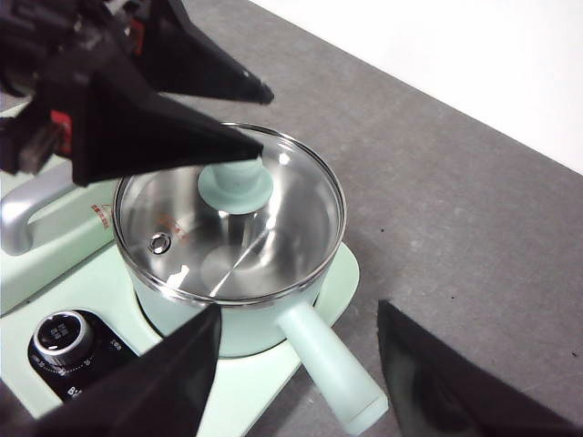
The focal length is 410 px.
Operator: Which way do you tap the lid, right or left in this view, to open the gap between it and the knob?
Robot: right
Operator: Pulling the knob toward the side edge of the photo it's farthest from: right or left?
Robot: right
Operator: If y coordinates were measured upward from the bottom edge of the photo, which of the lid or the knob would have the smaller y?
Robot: the knob
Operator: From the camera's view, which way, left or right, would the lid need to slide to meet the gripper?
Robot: right
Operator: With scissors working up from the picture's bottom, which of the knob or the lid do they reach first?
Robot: the knob
